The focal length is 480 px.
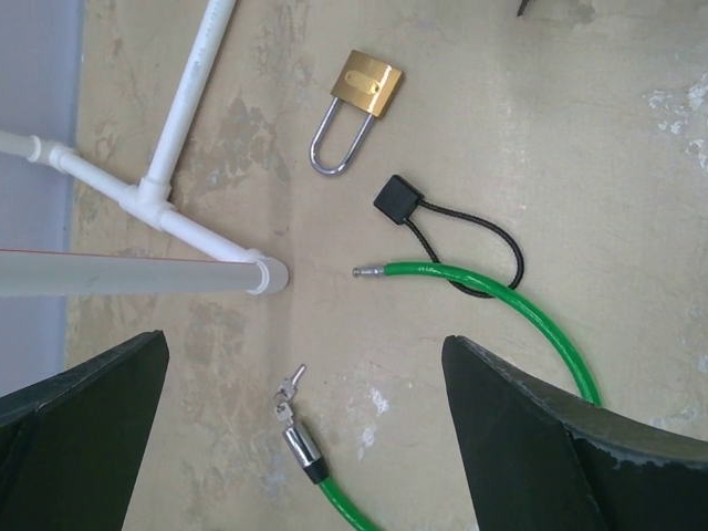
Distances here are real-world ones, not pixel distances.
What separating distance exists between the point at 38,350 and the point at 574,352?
65.1cm

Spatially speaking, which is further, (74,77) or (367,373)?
(74,77)

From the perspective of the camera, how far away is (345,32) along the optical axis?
1.506ft

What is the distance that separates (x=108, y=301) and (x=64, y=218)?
0.146m

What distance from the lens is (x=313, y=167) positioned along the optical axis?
0.463 m

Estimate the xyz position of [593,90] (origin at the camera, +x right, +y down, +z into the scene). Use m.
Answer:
(0.184, -0.135, 0.376)

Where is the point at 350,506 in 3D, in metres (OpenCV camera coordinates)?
(-0.004, 0.226, 0.443)

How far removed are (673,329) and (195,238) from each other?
429mm

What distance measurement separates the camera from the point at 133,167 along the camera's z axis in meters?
0.569

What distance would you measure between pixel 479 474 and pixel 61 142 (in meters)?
0.693

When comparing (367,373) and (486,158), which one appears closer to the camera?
(486,158)

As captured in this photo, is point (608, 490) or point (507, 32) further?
point (507, 32)

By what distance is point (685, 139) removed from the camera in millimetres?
352

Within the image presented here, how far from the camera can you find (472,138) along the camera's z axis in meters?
0.411

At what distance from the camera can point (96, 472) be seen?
0.100 m

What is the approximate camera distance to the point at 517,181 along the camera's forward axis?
1.300ft

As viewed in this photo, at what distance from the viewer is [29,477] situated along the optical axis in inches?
3.01
